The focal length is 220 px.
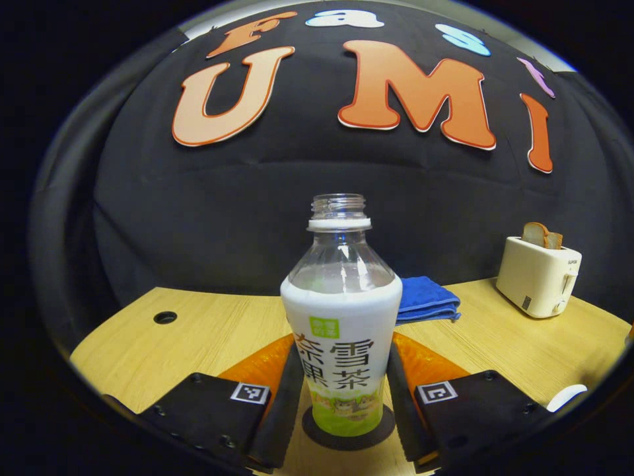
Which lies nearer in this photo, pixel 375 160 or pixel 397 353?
pixel 397 353

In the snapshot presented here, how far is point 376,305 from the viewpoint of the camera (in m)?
0.076

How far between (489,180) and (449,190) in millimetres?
119

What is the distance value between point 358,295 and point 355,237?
0.029 m

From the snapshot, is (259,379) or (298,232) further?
(298,232)

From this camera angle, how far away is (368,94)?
0.251 metres

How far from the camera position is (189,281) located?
360mm

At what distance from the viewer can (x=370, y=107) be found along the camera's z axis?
26.0 cm

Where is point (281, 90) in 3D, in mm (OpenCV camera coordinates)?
(-64, -260, 249)

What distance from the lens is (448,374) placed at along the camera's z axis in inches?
2.49

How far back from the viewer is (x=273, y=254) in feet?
1.149

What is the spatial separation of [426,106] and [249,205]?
34.8cm

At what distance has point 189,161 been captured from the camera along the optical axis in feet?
0.942

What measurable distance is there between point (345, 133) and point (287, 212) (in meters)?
0.165

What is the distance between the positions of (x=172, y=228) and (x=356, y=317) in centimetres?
37.7

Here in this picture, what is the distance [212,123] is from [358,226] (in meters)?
0.332

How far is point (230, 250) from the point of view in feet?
1.130

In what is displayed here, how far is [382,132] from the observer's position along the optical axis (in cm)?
27.8

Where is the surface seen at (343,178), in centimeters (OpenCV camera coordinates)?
(3.8, -10.1, 30.3)

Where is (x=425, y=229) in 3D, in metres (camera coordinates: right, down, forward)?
(0.186, -0.018, 0.329)

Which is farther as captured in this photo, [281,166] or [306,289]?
[281,166]
